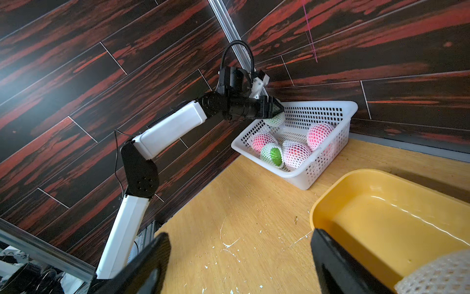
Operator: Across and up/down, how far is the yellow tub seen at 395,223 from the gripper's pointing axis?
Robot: right 0.268 m; down 0.148 m
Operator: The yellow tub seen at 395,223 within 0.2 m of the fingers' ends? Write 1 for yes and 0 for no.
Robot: 0
